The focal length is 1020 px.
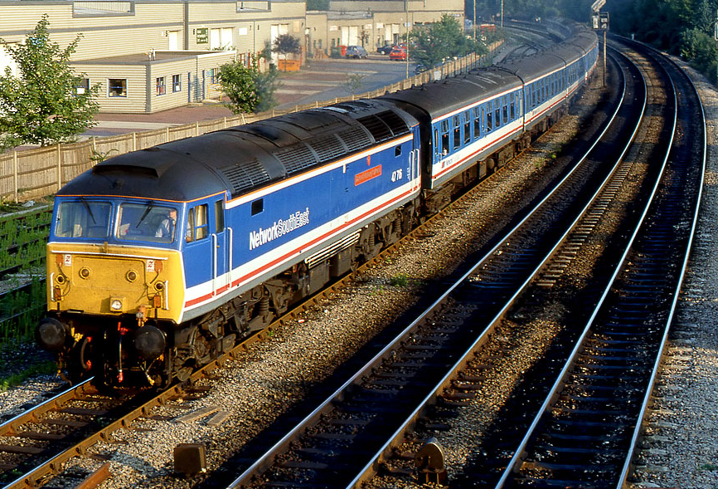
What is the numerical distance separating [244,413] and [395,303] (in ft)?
20.9

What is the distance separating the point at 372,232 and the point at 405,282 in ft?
5.52

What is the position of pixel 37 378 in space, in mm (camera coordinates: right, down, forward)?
(-4713, 1962, 14855)

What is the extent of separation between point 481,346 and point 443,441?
3929 millimetres

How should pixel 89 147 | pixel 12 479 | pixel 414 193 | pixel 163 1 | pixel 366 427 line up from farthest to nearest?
pixel 163 1 > pixel 89 147 > pixel 414 193 > pixel 366 427 > pixel 12 479

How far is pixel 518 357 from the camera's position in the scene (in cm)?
1650

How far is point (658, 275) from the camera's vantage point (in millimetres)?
22173

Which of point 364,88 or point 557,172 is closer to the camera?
point 557,172

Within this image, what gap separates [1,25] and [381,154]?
35.4 m

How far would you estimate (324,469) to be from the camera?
12.0 meters

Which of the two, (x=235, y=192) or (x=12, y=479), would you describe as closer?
(x=12, y=479)

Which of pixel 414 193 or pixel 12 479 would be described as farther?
pixel 414 193

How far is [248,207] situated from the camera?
15139 millimetres

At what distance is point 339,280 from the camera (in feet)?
68.8

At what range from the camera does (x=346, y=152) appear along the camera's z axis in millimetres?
19407

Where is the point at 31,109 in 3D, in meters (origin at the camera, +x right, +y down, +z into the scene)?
(-9.93, -4.09, 30.39)

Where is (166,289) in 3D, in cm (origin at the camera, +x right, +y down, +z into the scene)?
(-250, 58, 1318)

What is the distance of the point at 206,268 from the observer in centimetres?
1390

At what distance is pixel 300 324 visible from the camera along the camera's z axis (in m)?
18.0

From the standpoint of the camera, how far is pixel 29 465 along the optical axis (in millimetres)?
11679

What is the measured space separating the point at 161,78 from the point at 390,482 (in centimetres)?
4663

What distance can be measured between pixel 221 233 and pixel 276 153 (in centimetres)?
259

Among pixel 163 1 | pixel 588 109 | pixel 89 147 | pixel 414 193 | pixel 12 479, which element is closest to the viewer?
pixel 12 479
